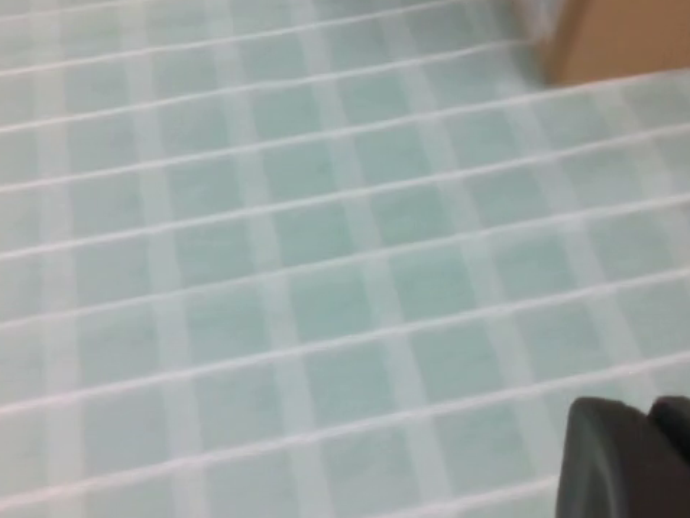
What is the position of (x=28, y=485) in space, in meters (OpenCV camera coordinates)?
(-0.126, 0.090, 0.341)

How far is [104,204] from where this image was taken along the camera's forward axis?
0.421 m

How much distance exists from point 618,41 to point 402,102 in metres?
0.108

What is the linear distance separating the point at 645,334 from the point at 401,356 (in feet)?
0.340

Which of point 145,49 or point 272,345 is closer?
point 272,345

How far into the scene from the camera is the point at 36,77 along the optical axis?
469mm

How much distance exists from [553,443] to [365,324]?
3.62 inches

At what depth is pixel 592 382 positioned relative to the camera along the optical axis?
1.203 feet

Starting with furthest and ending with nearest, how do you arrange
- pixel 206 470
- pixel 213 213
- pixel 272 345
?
pixel 213 213 → pixel 272 345 → pixel 206 470

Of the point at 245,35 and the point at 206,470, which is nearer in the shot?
the point at 206,470

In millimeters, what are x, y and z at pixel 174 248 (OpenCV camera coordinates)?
(-80, -5, 407)

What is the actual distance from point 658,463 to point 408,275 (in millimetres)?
308

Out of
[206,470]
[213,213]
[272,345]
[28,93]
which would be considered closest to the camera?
[206,470]

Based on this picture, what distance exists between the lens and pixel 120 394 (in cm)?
36.4

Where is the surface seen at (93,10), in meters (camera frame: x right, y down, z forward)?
(-0.143, -0.142, 0.498)

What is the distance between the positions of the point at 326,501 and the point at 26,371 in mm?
141

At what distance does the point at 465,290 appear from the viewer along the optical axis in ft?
1.296

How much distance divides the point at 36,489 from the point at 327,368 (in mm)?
127

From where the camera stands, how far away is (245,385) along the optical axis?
1.205ft

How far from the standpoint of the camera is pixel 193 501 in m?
0.338

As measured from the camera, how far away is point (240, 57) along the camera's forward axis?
477 mm

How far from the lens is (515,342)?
0.378m
